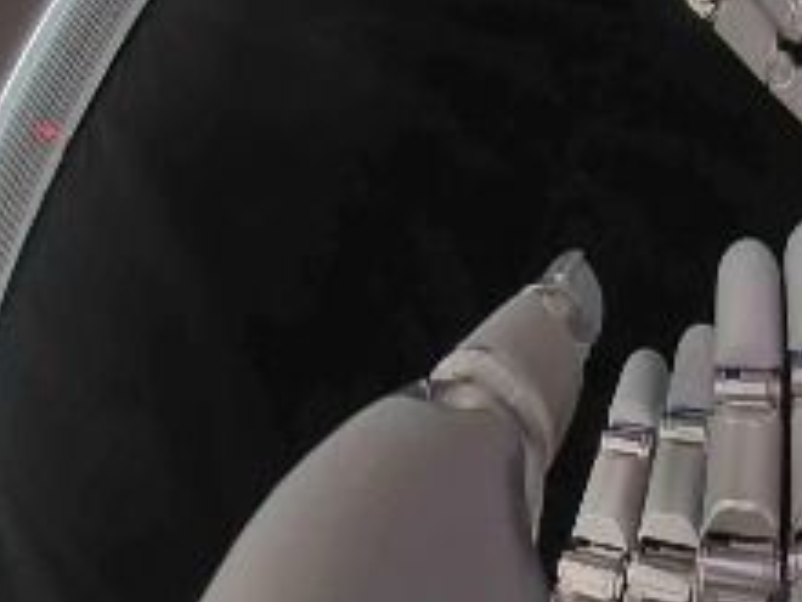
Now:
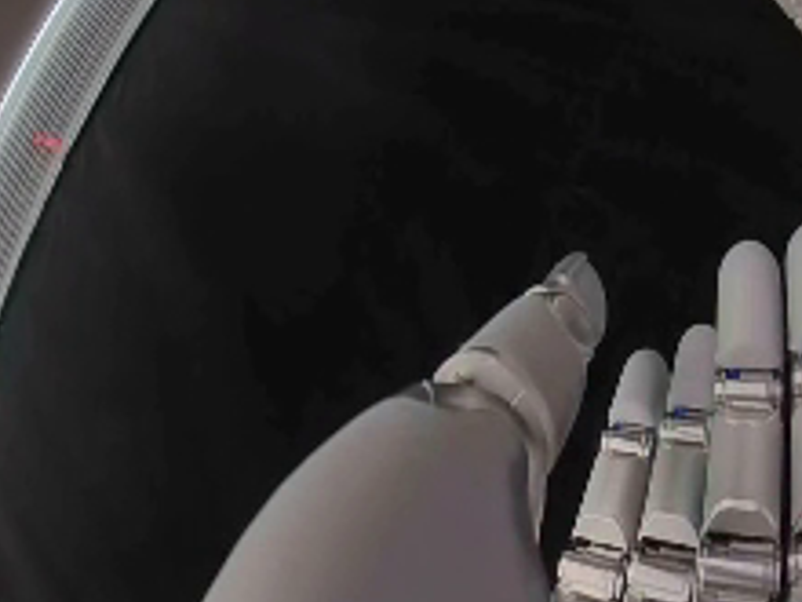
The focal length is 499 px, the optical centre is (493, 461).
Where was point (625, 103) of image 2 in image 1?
[624, 94]
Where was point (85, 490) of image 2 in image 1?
[87, 481]
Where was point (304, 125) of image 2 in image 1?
[305, 117]
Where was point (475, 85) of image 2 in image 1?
[476, 76]
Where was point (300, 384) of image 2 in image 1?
[303, 372]
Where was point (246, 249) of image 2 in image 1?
[247, 240]
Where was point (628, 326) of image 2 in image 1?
[627, 319]
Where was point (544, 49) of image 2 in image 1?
[544, 40]
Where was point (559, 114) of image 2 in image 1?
[559, 105]
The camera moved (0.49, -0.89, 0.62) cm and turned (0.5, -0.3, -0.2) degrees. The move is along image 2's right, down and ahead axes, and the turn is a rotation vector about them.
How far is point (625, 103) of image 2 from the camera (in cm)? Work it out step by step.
Match in image 1: (624, 94)
Lens distortion: too large to triangulate
Depth ≈ 59.8 cm
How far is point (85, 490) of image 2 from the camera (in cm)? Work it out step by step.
Match in image 1: (87, 481)
Lens distortion: too large to triangulate
Depth ≈ 65.7 cm
